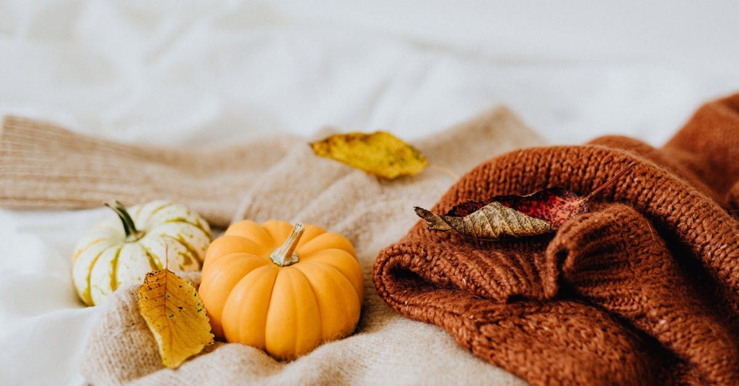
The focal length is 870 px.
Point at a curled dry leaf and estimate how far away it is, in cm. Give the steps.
Pixel: (513, 213)
Edges: (429, 227), (633, 165)
Apparent span = sqrt((633 - 429)**2 + (227 - 165)**2) = 213 px
True span ~ 10.4 cm
Depth = focal length * true span / apparent span = 870 * 10.4 / 213 = 42.5 cm
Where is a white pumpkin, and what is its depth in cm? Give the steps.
Pixel: (138, 247)
Edges: (71, 274), (204, 221)
Apparent span = sqrt((204 - 71)**2 + (274 - 221)**2) = 143 px
True span ~ 8.2 cm
Depth = focal length * true span / apparent span = 870 * 8.2 / 143 = 49.9 cm
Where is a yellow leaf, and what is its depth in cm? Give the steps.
Pixel: (372, 154)
Edges: (310, 143), (427, 162)
Apparent span = sqrt((427 - 310)**2 + (162 - 143)**2) = 119 px
True span ~ 8.0 cm
Depth = focal length * true span / apparent span = 870 * 8.0 / 119 = 58.5 cm
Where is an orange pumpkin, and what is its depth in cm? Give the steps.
Pixel: (281, 287)
Edges: (202, 279), (363, 294)
Apparent span = sqrt((363 - 202)**2 + (294 - 279)**2) = 162 px
True span ~ 8.0 cm
Depth = focal length * true span / apparent span = 870 * 8.0 / 162 = 43.0 cm
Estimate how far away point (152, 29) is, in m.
0.805
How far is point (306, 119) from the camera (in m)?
0.776
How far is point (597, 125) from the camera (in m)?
0.766
